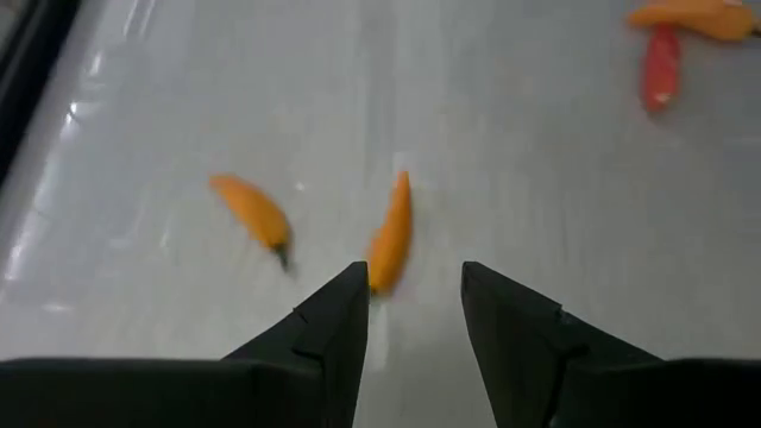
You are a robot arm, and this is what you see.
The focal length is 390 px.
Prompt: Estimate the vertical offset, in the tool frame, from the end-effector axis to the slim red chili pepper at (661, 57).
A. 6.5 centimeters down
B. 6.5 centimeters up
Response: B.

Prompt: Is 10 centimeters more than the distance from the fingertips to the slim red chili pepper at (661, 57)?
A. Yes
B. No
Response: B.

